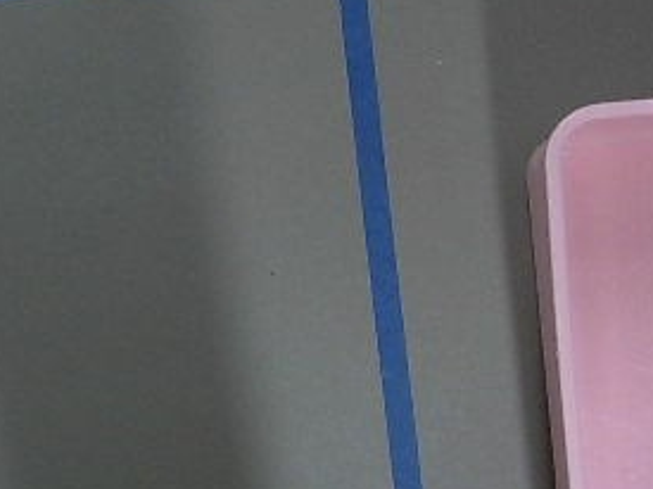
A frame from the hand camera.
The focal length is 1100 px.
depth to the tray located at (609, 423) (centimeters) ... 40
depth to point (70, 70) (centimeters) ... 40
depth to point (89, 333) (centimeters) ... 41
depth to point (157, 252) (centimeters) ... 40
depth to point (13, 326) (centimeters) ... 41
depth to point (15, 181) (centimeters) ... 40
